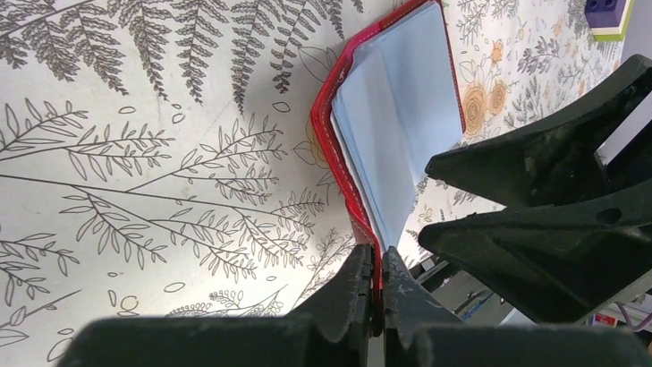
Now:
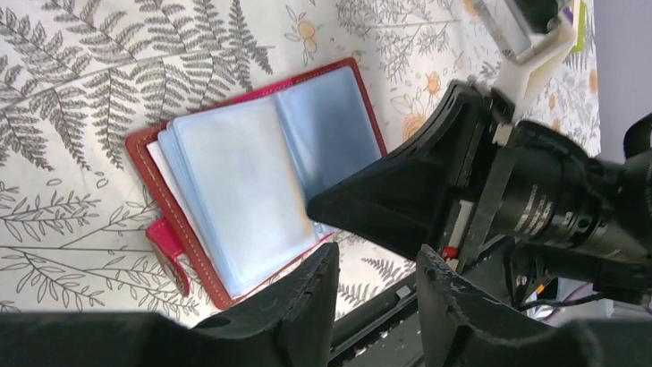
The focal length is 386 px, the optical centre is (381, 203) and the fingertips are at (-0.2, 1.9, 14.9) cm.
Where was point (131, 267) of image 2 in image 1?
[198, 221]
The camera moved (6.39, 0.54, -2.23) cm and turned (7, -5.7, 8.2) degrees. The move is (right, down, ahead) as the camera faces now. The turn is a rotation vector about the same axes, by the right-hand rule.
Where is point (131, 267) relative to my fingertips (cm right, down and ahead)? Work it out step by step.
Same point in image 1: (198, 221)
Lens distortion: small
Without the rotation = (198, 221) rotated by (-7, 5.7, -8.2) degrees = (248, 290)
Parallax in x = 248 − 131 = 117 px
Pixels from centre = 248 − 381 = -133 px
Depth = (focal length × move right − pixels from centre × move ahead) ÷ parallax = (386 × 6.39 − (-133) × (-2.23)) ÷ 117 = (2466.54 − 296.59) ÷ 117 = 2169.95 ÷ 117 = 18.5 cm
Right of the camera = (x − centre x) × depth ÷ focal length = (131 − 381) × 18.5 ÷ 386 = -12.0 cm
Down from the camera = (y − centre y) × depth ÷ focal length = (267 − 203) × 18.5 ÷ 386 = 3.1 cm
Offset = (right, down, depth) − fingertips = (-12.0, 3.1, 18.5) − (-0.2, 1.9, 14.9) = (-11.8, 1.2, 3.6) cm
Would closing now pinch that exact spot? no
